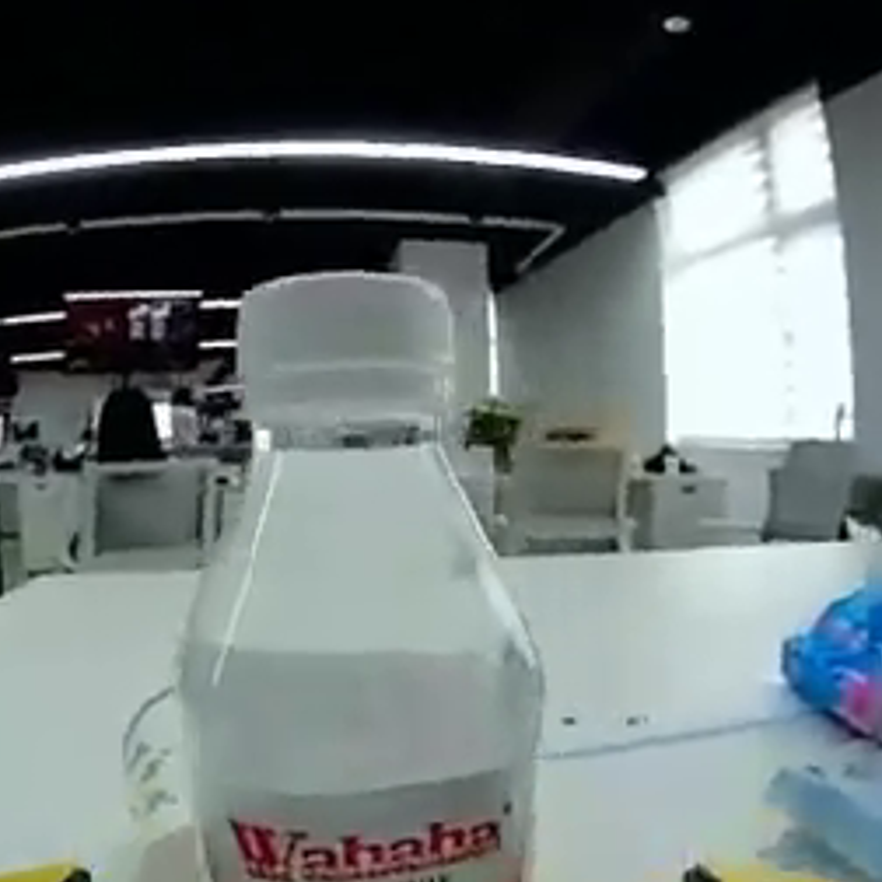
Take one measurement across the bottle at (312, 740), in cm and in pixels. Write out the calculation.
Real size ≈ 5.0 cm
Endpoints: (183, 740), (540, 740)
Size in the image = 540 - 183 = 357 px
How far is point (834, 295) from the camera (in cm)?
312.6
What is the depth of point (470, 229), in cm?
577.1
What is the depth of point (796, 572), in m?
0.805
